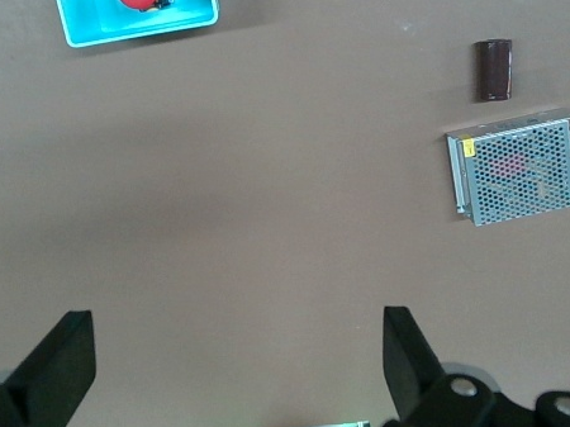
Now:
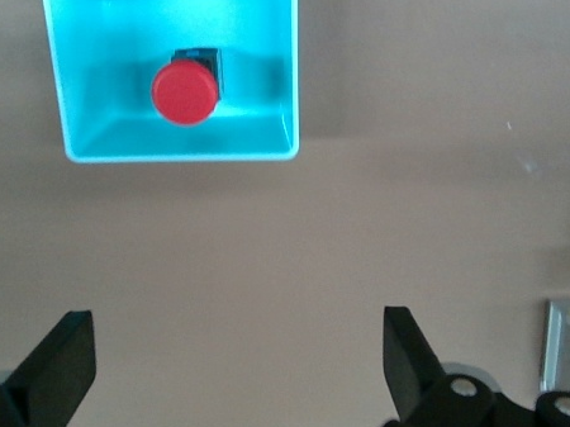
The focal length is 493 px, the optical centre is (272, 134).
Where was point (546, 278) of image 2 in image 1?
[440, 115]
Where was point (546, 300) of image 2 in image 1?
[445, 133]
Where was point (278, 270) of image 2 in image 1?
[235, 135]
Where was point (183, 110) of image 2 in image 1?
out of view
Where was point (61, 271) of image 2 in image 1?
[79, 157]
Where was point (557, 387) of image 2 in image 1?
[464, 201]
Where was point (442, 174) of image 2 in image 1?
[342, 41]
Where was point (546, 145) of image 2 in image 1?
[414, 8]
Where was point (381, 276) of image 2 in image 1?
[314, 130]
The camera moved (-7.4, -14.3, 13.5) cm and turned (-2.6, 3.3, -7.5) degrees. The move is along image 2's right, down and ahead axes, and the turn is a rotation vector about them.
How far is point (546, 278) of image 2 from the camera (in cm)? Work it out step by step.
In image 1: (440, 115)
Lens distortion: small
With the camera's turn undone = (440, 115) rotated by (2.6, -3.3, 7.5) degrees = (412, 113)
Parallax in y = 113 - 278 = -165 px
Pixels from centre = 113 - 134 = -21 px
Depth = (focal length × move down - pixels from centre × move ahead) / parallax = (493 × (-14.3) - (-21) × 13.5) / (-165) = (-7049.9 - (-283.5)) / (-165) = -6766.4 / (-165) = 41.0 cm
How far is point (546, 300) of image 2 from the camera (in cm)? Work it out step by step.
In image 1: (445, 133)
Lens distortion: small
With the camera's turn undone = (445, 133) rotated by (2.6, -3.3, 7.5) degrees = (414, 131)
Parallax in y = 131 - 300 = -169 px
Pixels from centre = 131 - 134 = -3 px
Depth = (focal length × move down - pixels from centre × move ahead) / parallax = (493 × (-14.3) - (-3) × 13.5) / (-169) = (-7049.9 - (-40.5)) / (-169) = -7009.4 / (-169) = 41.5 cm
